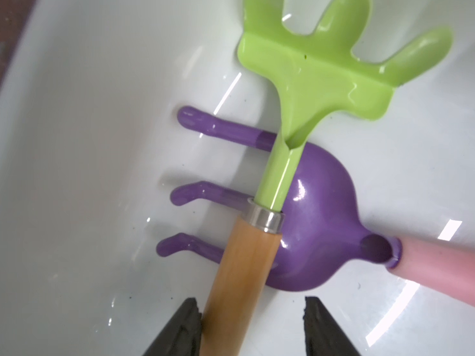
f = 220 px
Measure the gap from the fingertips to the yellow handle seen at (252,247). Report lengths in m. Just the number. 0.027
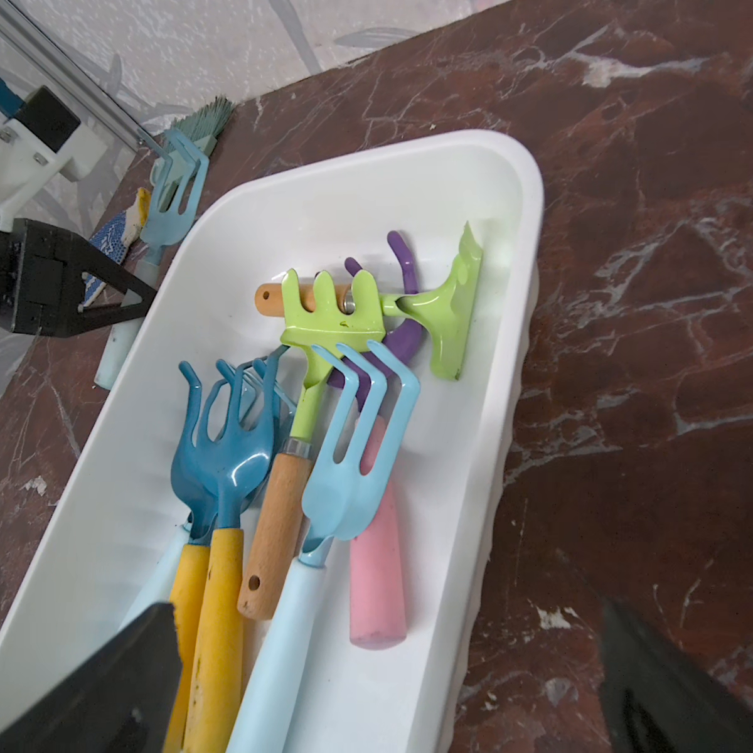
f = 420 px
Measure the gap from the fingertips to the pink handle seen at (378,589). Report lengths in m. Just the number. 0.100
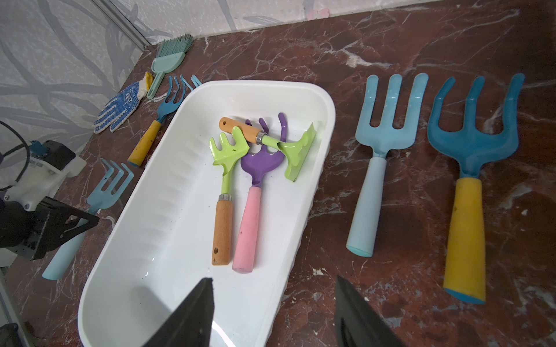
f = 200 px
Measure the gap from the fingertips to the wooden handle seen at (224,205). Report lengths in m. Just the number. 0.191
